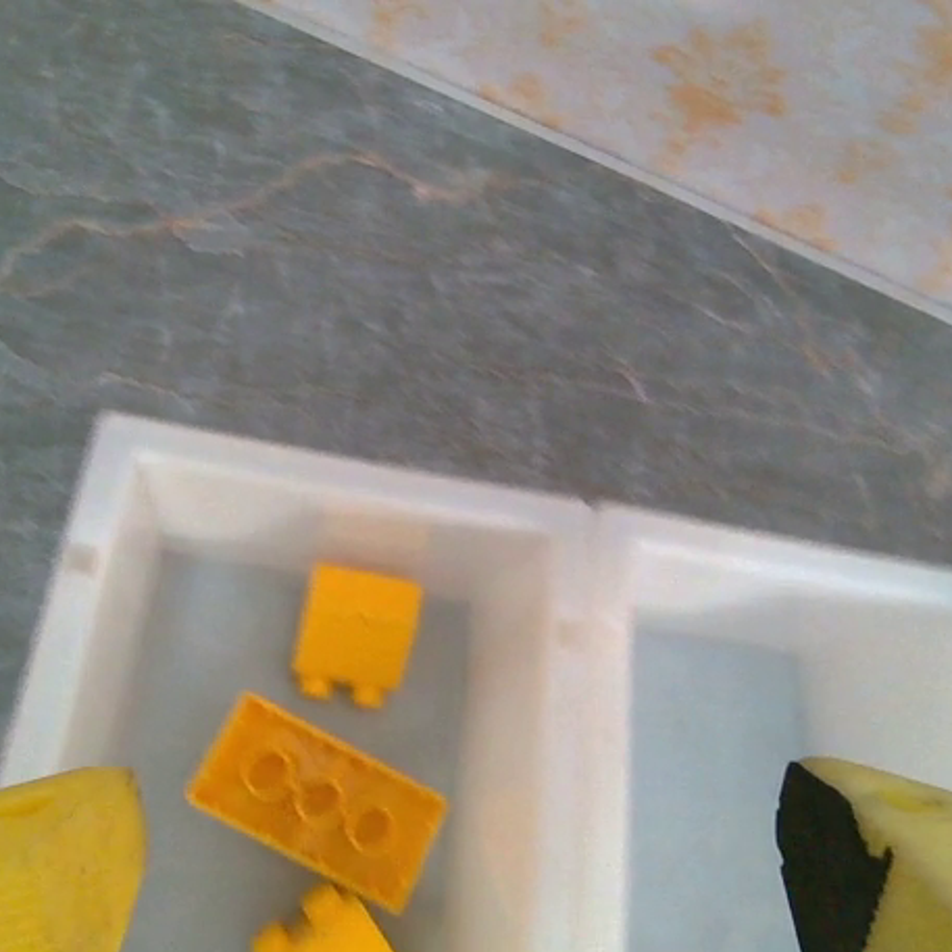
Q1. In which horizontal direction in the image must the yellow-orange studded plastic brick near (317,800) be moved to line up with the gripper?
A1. right

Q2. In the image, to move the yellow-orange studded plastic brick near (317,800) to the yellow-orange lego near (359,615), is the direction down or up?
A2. up

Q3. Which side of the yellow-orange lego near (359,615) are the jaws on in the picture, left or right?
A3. right

